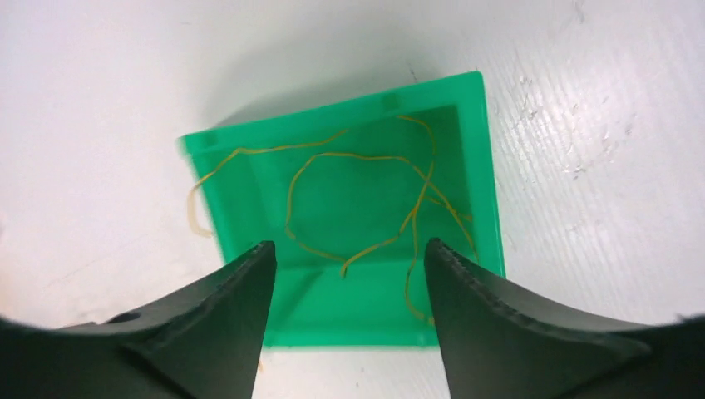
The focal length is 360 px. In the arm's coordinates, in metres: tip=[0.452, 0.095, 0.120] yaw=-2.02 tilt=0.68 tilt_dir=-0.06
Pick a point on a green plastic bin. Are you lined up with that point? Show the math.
Green plastic bin: pixel (353, 199)
Where the gripper would land, going straight down: (393, 195)
Offset right in the image: about -0.028 m
Offset up in the image: about -0.005 m
Image right, in the arm's axes = (cos(yaw), sin(yaw)) = (cos(-2.02), sin(-2.02)) = (-0.434, -0.901)
Image up, in the arm's axes = (-sin(yaw), cos(yaw)) = (0.901, -0.434)
Move = offset right * image right + offset up * image up = -0.028 * (-0.434, -0.901) + (-0.005) * (0.901, -0.434) = (0.008, 0.027) m
Goal = tip + move = (0.452, 0.095) + (0.008, 0.027) = (0.460, 0.122) m
Distance to move = sqrt(0.008^2 + 0.027^2) = 0.028 m
Lined up (within 0.02 m)? 0.028 >= 0.02, so no
